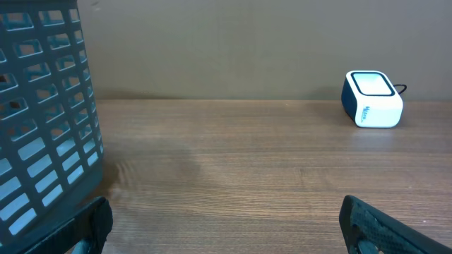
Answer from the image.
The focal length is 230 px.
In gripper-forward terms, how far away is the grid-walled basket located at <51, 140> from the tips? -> 14.6 cm
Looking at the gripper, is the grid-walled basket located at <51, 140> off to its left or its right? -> left
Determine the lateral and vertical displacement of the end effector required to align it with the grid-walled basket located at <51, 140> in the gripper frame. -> left: 19.2 cm, down: 5.0 cm
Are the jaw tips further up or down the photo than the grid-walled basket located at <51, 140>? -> down
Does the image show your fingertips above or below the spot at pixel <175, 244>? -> above
